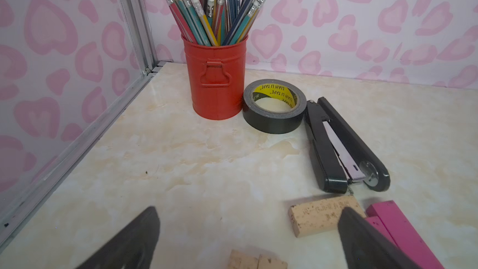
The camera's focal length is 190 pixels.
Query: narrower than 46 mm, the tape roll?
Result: Nope
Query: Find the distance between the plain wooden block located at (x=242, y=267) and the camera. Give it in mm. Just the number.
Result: 155
